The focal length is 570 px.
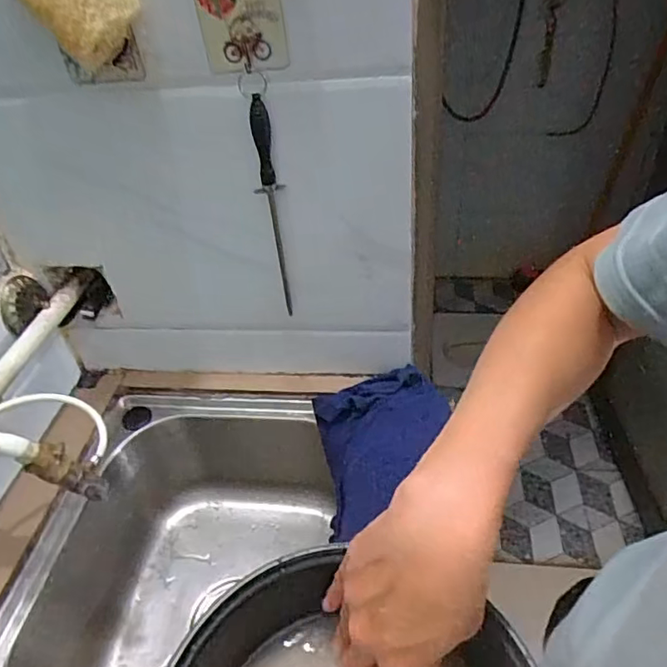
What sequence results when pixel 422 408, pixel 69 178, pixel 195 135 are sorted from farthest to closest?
pixel 422 408 → pixel 69 178 → pixel 195 135

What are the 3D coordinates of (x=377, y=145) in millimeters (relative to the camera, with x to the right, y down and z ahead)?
(45, -192, 575)

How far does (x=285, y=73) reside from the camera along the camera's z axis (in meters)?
0.518

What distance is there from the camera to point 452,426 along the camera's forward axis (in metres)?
0.329

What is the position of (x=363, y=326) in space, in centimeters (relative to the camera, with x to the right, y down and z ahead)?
(3.8, -0.9, 70.5)

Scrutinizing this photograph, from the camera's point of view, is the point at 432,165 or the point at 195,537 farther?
the point at 195,537

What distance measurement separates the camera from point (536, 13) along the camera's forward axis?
1.712 ft

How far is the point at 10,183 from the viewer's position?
2.021 feet

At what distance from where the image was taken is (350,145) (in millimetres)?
573

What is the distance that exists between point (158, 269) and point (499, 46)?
1.473 ft

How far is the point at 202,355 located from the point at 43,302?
0.203 m

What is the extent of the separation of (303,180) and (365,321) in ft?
0.642

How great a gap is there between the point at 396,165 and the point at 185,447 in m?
0.457

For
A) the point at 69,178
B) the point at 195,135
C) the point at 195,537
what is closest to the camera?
the point at 195,135

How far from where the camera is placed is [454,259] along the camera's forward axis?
72.5 cm

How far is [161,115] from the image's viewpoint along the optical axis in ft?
1.761

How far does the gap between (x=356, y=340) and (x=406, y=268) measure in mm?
125

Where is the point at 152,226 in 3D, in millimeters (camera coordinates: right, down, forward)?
(-206, -122, 643)

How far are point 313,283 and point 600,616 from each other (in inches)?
17.90

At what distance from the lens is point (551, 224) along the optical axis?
0.711 m

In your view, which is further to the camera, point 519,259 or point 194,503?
point 194,503

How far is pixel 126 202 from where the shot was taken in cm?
62.4

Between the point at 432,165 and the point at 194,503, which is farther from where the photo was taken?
the point at 194,503
